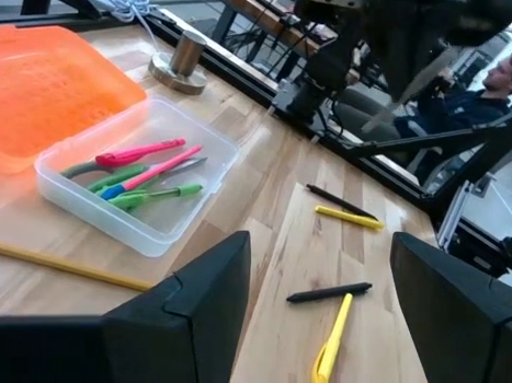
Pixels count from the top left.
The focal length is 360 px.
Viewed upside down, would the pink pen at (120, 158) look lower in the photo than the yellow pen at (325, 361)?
Yes.
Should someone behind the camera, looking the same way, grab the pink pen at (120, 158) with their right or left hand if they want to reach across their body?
Right.
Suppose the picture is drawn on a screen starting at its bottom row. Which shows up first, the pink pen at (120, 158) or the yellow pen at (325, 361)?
The yellow pen.
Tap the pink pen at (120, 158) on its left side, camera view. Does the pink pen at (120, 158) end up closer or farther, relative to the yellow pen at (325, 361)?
Closer.
